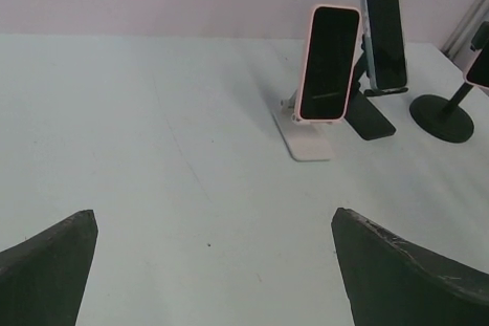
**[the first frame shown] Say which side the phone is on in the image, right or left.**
right

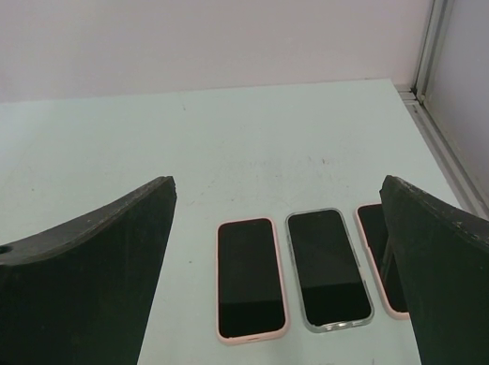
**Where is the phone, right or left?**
right

